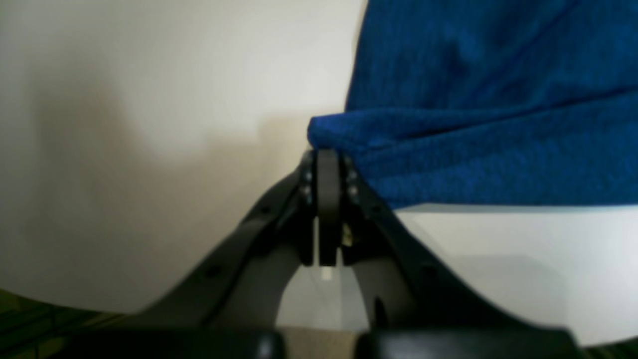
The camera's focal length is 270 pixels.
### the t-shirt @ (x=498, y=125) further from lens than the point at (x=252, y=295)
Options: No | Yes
Yes

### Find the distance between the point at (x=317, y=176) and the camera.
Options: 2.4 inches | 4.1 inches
4.1 inches

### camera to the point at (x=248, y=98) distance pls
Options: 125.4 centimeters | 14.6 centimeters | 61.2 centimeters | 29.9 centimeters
14.6 centimeters

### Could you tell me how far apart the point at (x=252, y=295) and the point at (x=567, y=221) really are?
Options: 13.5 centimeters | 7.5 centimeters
13.5 centimeters

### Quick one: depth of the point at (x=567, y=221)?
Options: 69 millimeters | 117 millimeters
117 millimeters

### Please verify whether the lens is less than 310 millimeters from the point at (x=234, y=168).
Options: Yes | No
Yes

